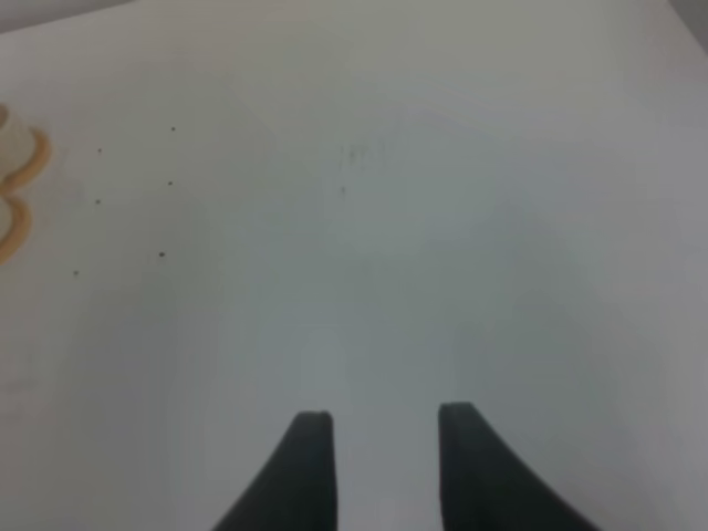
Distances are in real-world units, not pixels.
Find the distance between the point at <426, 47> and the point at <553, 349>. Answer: 9.7in
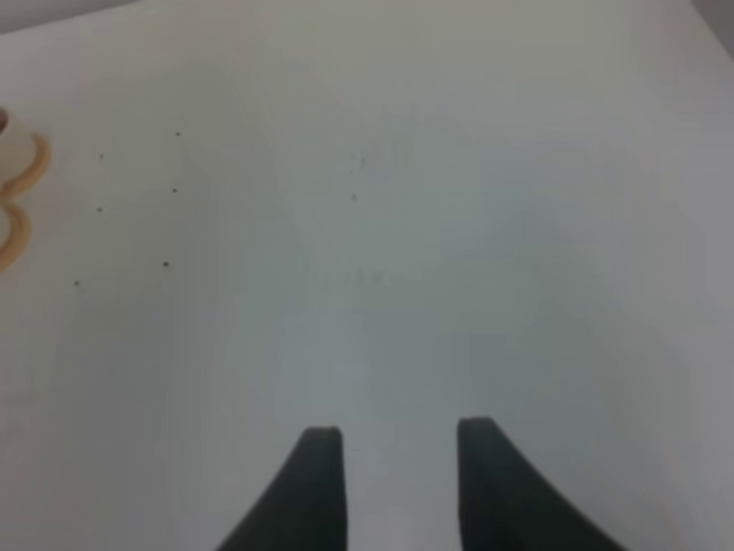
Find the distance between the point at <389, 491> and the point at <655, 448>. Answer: 4.3in
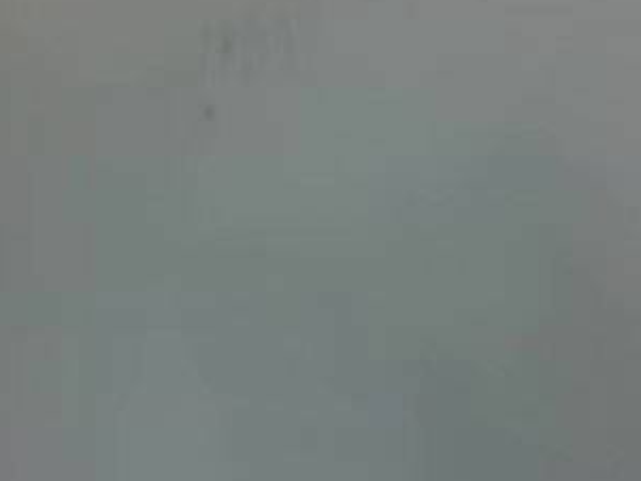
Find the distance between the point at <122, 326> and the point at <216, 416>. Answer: 1.6in
